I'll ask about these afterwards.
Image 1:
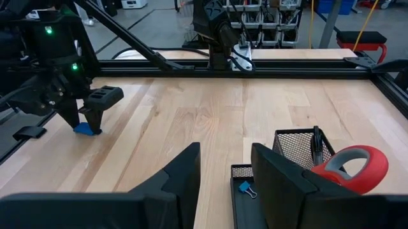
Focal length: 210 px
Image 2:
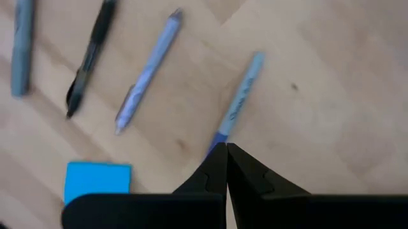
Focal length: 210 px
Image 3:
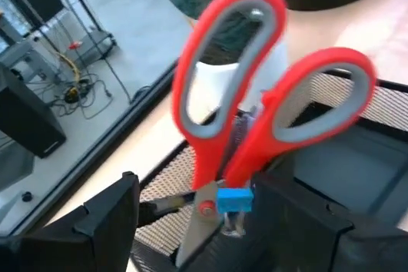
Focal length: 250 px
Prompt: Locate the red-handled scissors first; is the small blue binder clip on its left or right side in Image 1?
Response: Left.

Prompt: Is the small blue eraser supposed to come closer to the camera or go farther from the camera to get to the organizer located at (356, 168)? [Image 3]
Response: Farther.

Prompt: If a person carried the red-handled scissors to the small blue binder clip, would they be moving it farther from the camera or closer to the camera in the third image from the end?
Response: Farther.

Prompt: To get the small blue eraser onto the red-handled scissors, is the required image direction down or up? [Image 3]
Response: Up.

